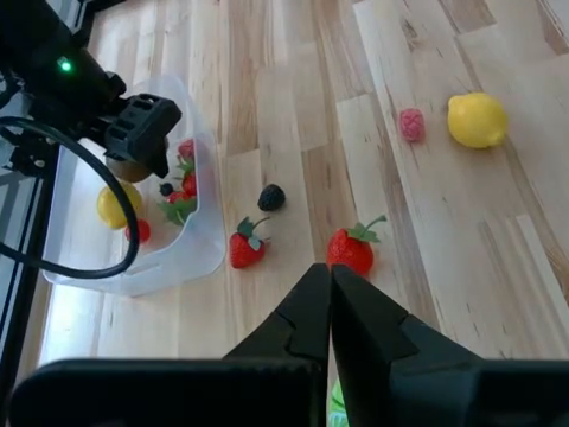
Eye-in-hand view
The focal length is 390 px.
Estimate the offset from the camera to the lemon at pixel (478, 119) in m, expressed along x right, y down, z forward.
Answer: (0.144, -0.079, 0.309)
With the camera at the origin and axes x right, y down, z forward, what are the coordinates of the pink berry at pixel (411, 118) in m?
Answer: (0.099, -0.089, 0.342)
